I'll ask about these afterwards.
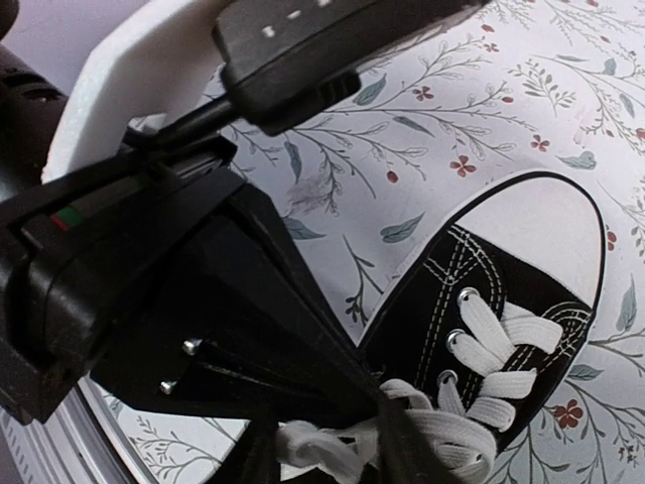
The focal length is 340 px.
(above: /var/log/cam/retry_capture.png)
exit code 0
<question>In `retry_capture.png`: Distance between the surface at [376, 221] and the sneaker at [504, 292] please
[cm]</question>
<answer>8.6 centimeters or so.</answer>
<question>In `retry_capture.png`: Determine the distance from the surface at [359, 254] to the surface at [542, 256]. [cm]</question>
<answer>It comes to 9.5 centimeters.</answer>
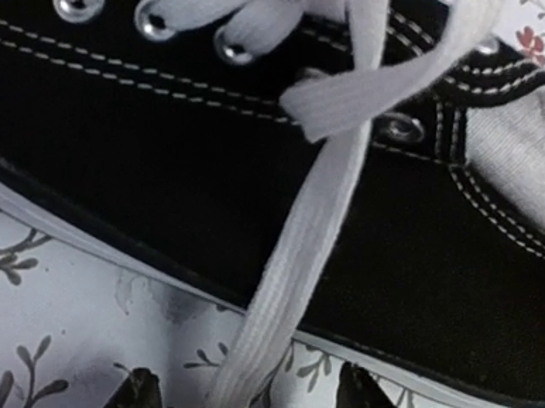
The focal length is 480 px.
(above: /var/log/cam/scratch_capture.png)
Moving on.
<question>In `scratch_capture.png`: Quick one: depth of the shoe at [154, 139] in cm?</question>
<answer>Its depth is about 8.6 centimeters.</answer>
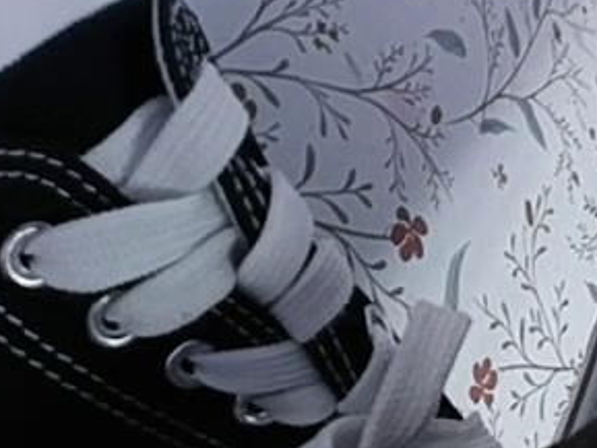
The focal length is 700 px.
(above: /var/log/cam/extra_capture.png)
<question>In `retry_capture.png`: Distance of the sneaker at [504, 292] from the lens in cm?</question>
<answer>The camera is 11.7 centimeters from the sneaker at [504, 292].</answer>
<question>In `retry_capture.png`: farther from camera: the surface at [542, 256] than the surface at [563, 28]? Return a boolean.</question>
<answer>False</answer>
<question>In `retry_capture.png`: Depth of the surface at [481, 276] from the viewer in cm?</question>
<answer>That's 12.5 centimeters.</answer>
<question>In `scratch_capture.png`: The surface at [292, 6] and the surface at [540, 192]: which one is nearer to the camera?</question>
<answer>Pretty sure it's the surface at [292, 6].</answer>
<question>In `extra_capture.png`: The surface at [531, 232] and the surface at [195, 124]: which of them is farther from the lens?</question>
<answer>the surface at [531, 232]</answer>
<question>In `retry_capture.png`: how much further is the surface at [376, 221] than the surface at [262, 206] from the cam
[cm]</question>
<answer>The surface at [376, 221] sits 9.2 centimeters further back.</answer>
